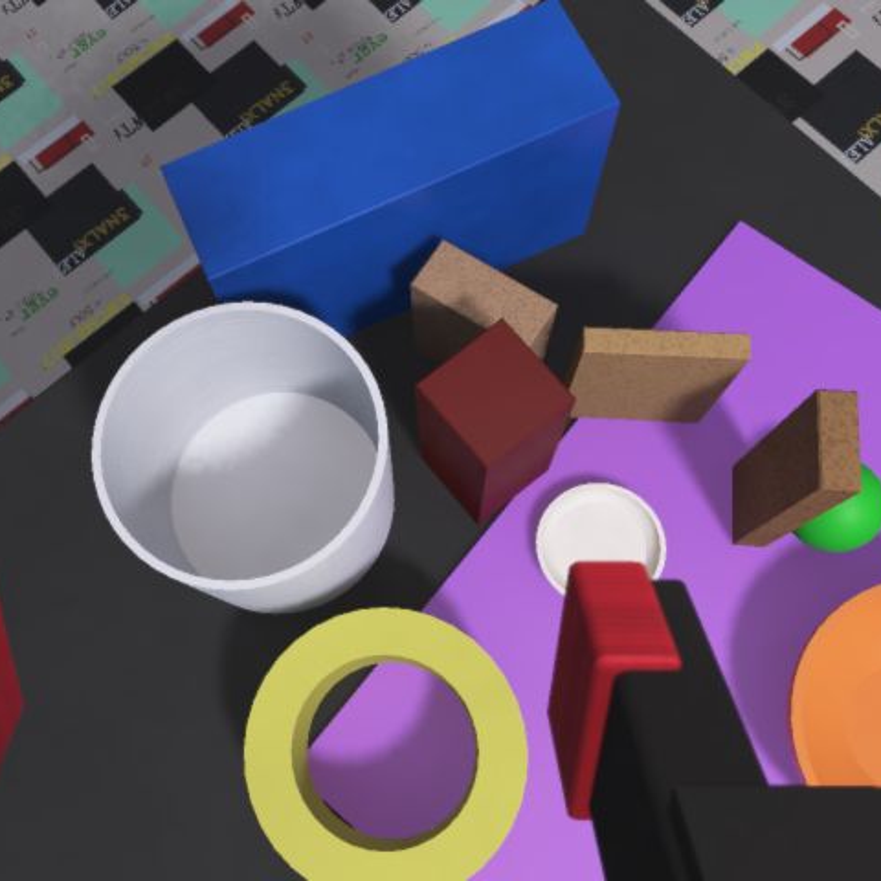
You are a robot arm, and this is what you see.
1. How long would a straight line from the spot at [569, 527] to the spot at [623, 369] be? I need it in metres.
0.087
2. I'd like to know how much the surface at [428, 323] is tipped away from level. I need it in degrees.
90
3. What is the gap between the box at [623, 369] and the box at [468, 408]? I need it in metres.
0.022
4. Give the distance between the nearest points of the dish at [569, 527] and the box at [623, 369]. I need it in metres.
0.034
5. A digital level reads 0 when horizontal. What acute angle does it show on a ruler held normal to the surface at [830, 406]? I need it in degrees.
89
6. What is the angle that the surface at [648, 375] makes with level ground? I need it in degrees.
90
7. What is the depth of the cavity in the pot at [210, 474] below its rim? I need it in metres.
0.095
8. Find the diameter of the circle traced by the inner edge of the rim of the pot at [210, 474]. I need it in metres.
0.110
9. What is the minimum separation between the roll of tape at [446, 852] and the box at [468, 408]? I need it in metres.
0.052
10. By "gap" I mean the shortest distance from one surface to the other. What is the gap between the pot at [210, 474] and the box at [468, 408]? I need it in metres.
0.013
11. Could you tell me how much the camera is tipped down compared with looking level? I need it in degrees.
74
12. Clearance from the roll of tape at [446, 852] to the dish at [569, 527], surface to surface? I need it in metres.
0.046
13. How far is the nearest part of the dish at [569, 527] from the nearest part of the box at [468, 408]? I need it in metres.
0.014
